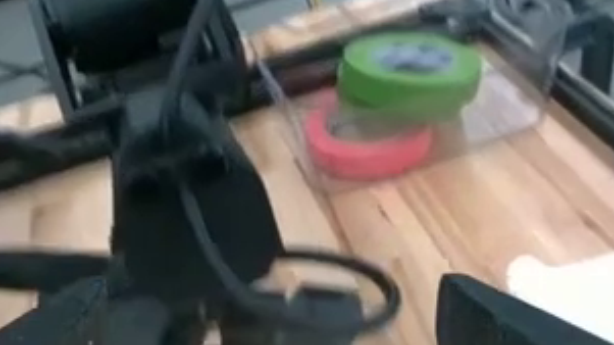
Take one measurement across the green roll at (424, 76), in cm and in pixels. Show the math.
Real size ≈ 12.0 cm
Opposite edges: (339, 76), (480, 76)
Apparent size = 480 − 339 = 141 px
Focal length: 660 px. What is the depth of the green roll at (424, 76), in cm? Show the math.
Depth = focal length × real size / apparent size = 660 × 12.0 / 141 = 56.2 cm
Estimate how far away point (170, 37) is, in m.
0.298
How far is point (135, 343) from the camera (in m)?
0.284
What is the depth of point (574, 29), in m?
0.629
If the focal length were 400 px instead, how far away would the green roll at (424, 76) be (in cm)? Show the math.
Depth = focal length × real size / apparent size = 400 × 12.0 / 141 = 34.0 cm
